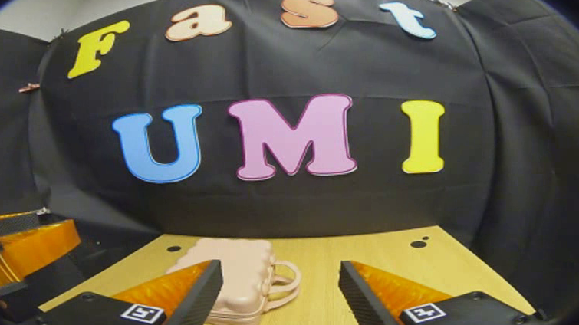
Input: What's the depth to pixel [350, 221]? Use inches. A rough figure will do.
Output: It's about 30 in away.
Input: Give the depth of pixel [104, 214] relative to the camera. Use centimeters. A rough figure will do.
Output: Pixel [104, 214] sits about 70 cm away.
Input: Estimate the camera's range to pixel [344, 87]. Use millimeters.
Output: Its depth is about 660 mm.
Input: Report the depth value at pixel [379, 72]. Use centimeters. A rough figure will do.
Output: Close to 65 cm.
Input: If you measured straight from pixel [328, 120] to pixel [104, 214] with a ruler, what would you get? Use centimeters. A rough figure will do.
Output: roughly 96 cm
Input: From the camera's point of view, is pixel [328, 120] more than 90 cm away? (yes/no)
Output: No
